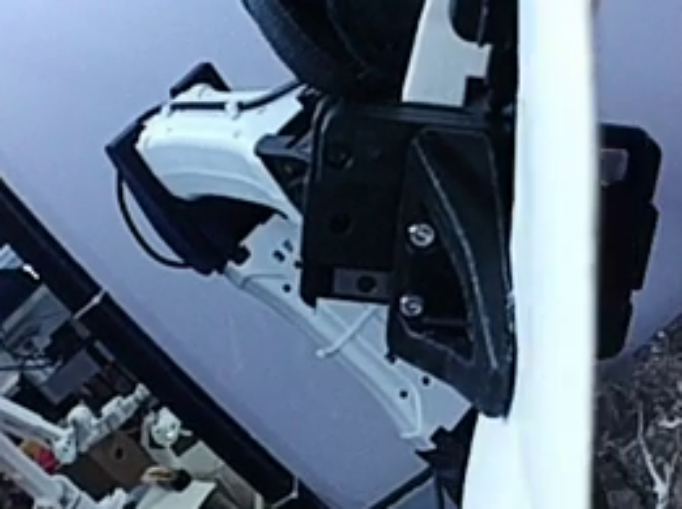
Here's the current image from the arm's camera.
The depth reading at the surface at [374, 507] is 927 millimeters.
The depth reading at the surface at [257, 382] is 884 millimeters.
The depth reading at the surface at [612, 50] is 751 millimeters.
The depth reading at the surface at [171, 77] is 783 millimeters.
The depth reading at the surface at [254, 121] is 468 millimeters.
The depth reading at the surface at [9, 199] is 823 millimeters.
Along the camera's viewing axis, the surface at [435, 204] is 248 millimeters out.
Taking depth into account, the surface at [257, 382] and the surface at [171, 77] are 310 millimeters apart.
